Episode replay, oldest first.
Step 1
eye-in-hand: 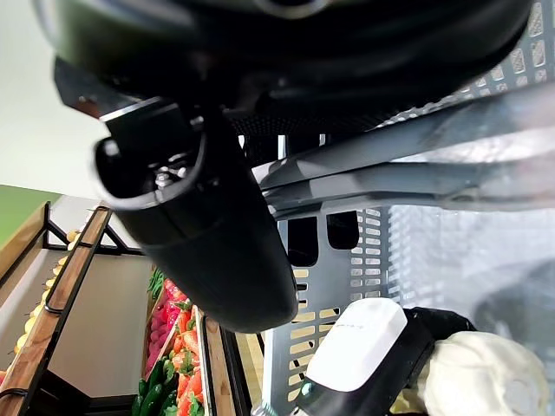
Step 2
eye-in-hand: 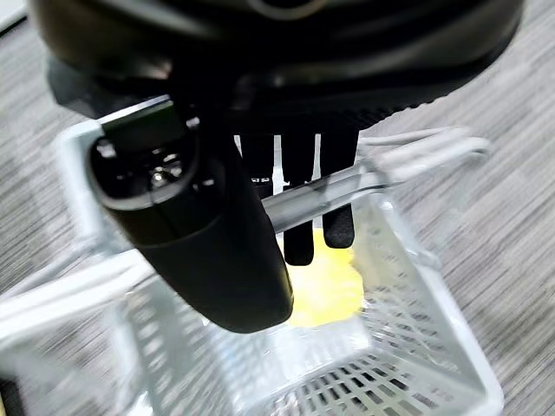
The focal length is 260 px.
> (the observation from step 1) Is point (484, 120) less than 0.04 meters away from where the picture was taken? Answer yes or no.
no
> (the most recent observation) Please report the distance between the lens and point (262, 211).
0.071 meters
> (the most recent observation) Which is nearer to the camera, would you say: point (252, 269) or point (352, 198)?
point (252, 269)
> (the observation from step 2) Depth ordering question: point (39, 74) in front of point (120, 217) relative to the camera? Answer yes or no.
no
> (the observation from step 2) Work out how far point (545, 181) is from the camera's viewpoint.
0.596 meters
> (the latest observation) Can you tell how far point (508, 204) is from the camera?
0.595 meters
